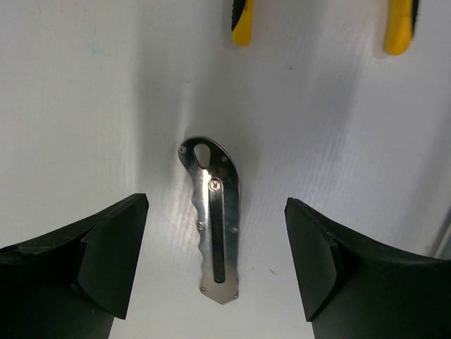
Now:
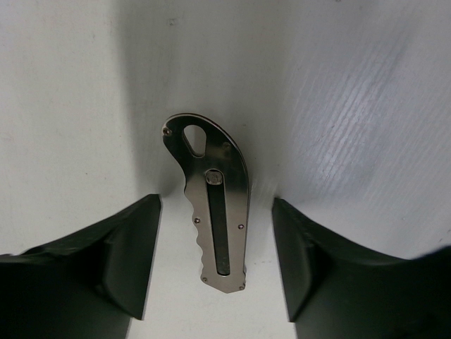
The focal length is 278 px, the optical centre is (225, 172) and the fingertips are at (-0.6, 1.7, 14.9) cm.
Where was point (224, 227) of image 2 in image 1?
[220, 232]
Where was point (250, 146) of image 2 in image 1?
[240, 162]
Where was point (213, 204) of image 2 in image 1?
[212, 210]
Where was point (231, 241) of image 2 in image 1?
[226, 246]
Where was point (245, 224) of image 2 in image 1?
[238, 230]
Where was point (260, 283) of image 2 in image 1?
[251, 291]
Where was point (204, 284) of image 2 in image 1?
[202, 295]
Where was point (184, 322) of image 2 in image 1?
out of view
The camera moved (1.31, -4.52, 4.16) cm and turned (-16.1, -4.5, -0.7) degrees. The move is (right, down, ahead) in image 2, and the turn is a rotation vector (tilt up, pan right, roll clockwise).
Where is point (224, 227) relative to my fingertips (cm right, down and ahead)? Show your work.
Same point in image 1: (220, 232)
Lens distortion: small
Corrected for the turn = (220, 232) rotated by (16.1, 4.5, 0.7) degrees = (242, 153)
Disparity in y = 153 - 227 = -74 px
Pixels from centre = 153 - 172 = -19 px
Depth = (focal length * move down - pixels from centre * move ahead) / disparity = (278 * (-4.52) - (-19) * 4.16) / (-74) = (-1256.56 - (-79.04)) / (-74) = -1177.52 / (-74) = 15.9 cm
Right of the camera = (x - centre x) * depth / focal length = (224 - 225) * 15.9 / 278 = -0.1 cm
Down from the camera = (y - centre y) * depth / focal length = (227 - 172) * 15.9 / 278 = 3.1 cm
From the fingertips = (right, down, depth) - fingertips = (-0.1, 3.1, 15.9) - (-0.6, 1.7, 14.9) = (0.5, 1.4, 1.0) cm
Between the fingers? maybe
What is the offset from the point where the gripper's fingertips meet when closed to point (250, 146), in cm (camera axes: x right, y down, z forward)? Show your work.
Same point in image 1: (240, 162)
Lens distortion: small
Corrected for the turn = (240, 162) rotated by (16.1, 4.5, 0.7) degrees = (264, 81)
Disparity in y = 81 - 146 = -65 px
Pixels from centre = 81 - 172 = -91 px
Depth = (focal length * move down - pixels from centre * move ahead) / disparity = (278 * (-4.52) - (-91) * 4.16) / (-65) = (-1256.56 - (-378.56)) / (-65) = -878 / (-65) = 13.5 cm
Right of the camera = (x - centre x) * depth / focal length = (250 - 225) * 13.5 / 278 = 1.2 cm
Down from the camera = (y - centre y) * depth / focal length = (146 - 172) * 13.5 / 278 = -1.3 cm
From the fingertips = (right, down, depth) - fingertips = (1.2, -1.3, 13.5) - (-0.6, 1.7, 14.9) = (1.8, -3.0, -1.4) cm
Between the fingers? no
